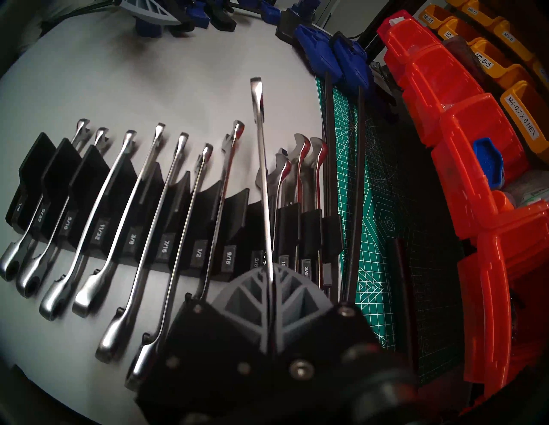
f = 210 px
Does point column 108, row 79 sit beyond the 40 centimeters mark from the camera? no
So how far away from us is the black stepped case at column 205, row 205 in this picture? Use centimeters. 14.0 centimeters
How far off is the green cutting mat at column 377, row 189 from whoever took this picture? Use centimeters. 25.9 centimeters
the depth at point column 341, row 27? Use centimeters. 141.8 centimeters
Is point column 112, row 364 less than 5 centimeters away from where the picture was taken? no
I need to know which of point column 387, row 259 and point column 140, row 121 is farther from the camera. point column 387, row 259
dist the green cutting mat at column 377, row 189 to the black stepped case at column 205, row 205? Use centimeters. 21.8 centimeters
What is the Euclidean distance between point column 365, row 191 and point column 341, row 27? Use centimeters. 190.6 centimeters
